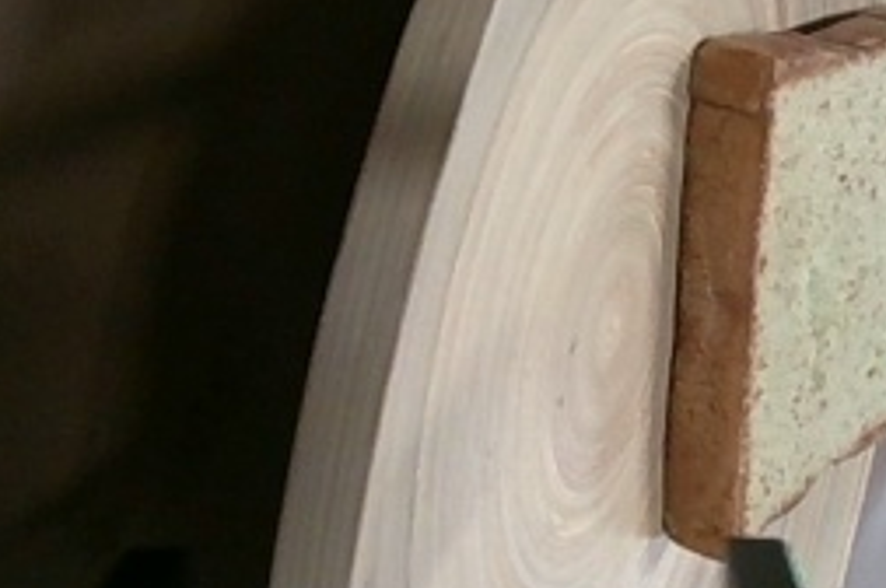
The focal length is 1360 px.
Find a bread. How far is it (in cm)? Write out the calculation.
Position in the image: (852, 253)
Edge pixels: (830, 471), (861, 10)
Size in the image = √((861 − 830)² + (471 − 10)²) = 462 px
Real size ≈ 11.2 cm
Depth = focal length × real size / size in the image = 1360 × 11.2 / 462 = 33.0 cm
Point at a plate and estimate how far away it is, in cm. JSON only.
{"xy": [569, 288], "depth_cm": 24.1}
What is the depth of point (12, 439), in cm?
13.7
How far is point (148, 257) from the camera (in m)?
0.152
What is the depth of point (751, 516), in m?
0.304
